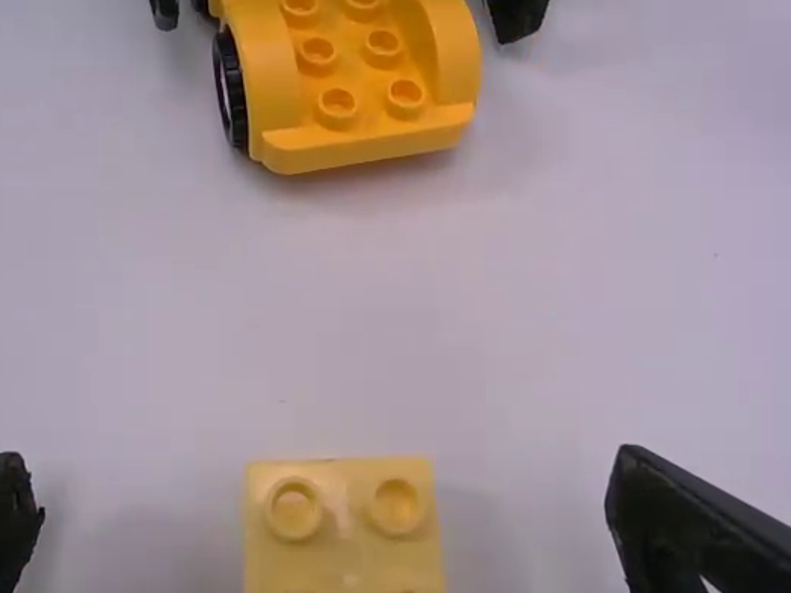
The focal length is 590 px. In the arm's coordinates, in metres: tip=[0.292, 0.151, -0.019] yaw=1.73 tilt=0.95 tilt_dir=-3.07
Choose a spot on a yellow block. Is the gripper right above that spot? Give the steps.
Yellow block: at (340, 531)
Spot straight below the gripper: (320, 485)
Error right in the picture ≈ 0.003 m
Error up in the picture ≈ -0.007 m
Picture right, in the arm's axes = (cos(yaw), sin(yaw)) = (cos(1.73), sin(1.73)) = (-0.159, 0.987)
Picture up, in the arm's axes = (-sin(yaw), cos(yaw)) = (-0.987, -0.159)
Move = error right * picture right + error up * picture up = 0.003 * (-0.159, 0.987) + (-0.007) * (-0.987, -0.159) = (0.006, 0.004) m
New position = tip + move = (0.292, 0.151) + (0.006, 0.004) = (0.298, 0.155) m
Length of the move = sqrt(0.006^2 + 0.004^2) = 0.007 m
Lined up (within 0.02 m)? 0.007 < 0.02, so yes
